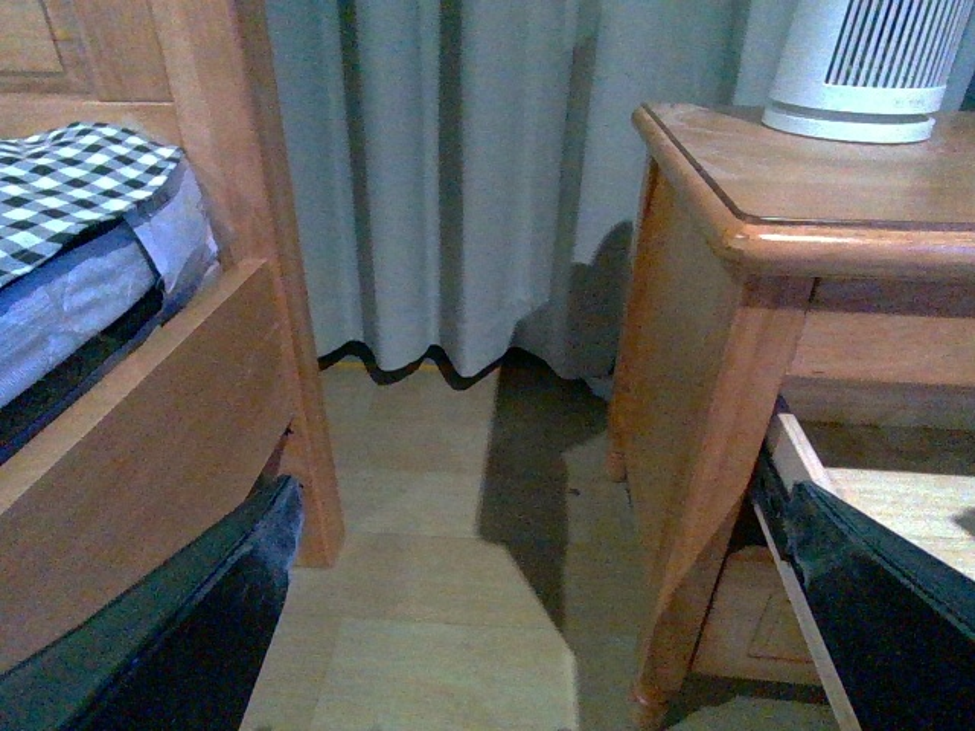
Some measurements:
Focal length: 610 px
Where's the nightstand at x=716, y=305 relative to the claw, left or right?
Right!
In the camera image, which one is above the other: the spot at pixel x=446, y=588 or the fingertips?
The fingertips.
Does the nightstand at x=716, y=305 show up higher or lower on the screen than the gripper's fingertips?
Higher.
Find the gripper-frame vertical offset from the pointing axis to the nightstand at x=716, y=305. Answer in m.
0.078 m down.
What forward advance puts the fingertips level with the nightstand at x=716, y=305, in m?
0.261 m forward.
